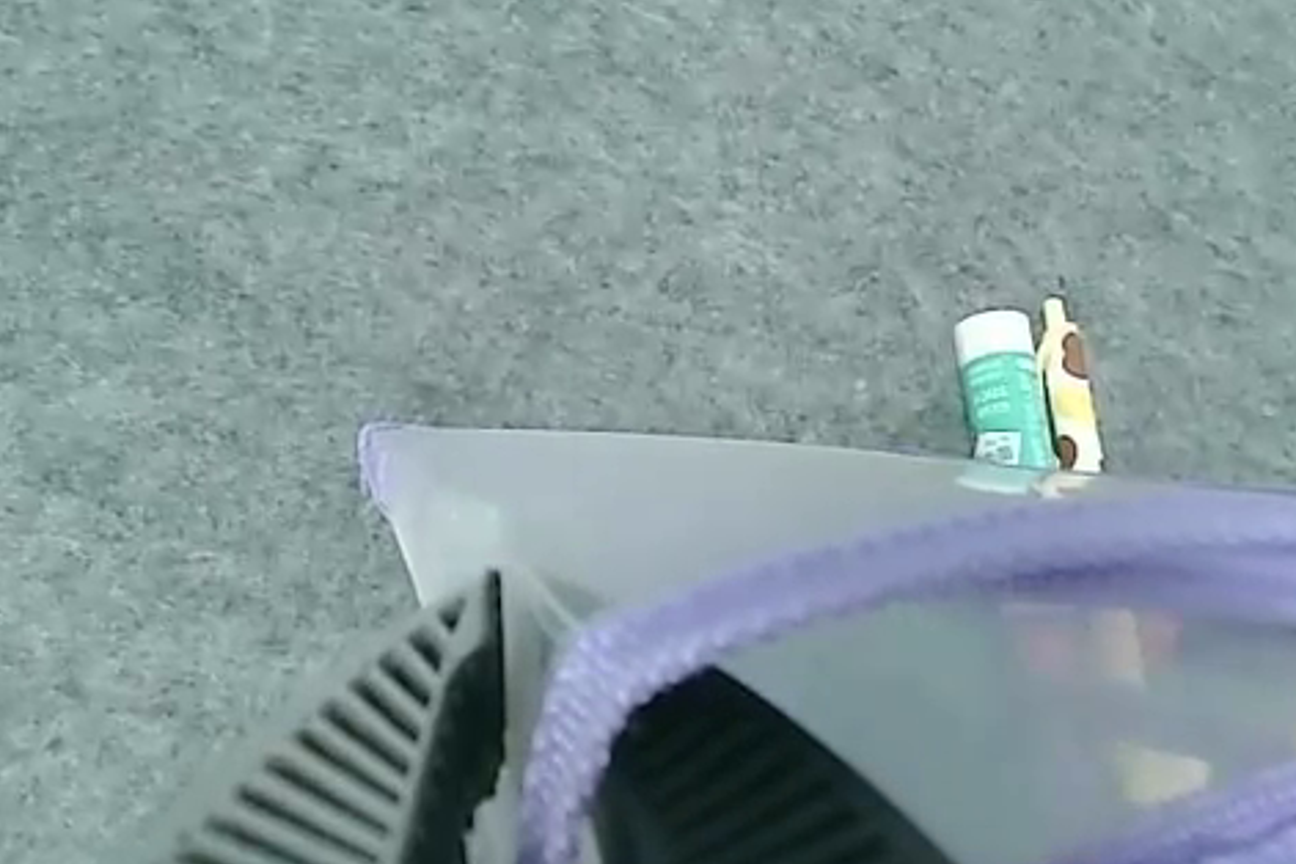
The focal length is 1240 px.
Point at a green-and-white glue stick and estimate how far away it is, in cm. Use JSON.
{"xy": [991, 342], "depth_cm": 33.4}
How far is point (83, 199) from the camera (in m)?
0.318
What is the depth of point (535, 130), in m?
0.351
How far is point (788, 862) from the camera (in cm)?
9.3
